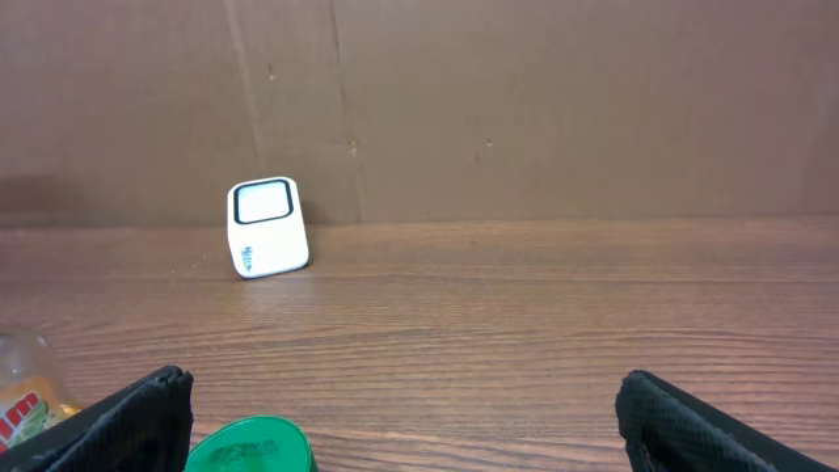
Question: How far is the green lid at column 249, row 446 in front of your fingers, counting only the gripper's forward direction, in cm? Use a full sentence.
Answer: Depth-wise, along the approach, the green lid at column 249, row 446 lies in front of the fingers by 7.3 centimeters.

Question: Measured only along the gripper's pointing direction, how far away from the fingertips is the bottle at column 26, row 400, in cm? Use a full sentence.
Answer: The approach depth from the fingertips to the bottle at column 26, row 400 is about 9.3 centimeters.

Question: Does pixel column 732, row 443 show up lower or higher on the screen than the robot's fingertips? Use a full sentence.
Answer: Pixel column 732, row 443 is lower in the picture.

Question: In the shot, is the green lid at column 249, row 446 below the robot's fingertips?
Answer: Yes.

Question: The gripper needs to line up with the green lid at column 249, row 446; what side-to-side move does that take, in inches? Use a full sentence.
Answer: The left-right offset of the green lid at column 249, row 446 with respect to the end effector is 3.2 inches left.

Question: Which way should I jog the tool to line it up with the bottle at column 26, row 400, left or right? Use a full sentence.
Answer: Aligning the TCP with the bottle at column 26, row 400 requires a shift to the left.

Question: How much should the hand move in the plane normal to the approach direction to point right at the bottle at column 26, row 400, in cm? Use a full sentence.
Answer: To center the bottle at column 26, row 400 on the tool axis, the gripper moves 20.6 centimeters left and 10.1 centimeters down.

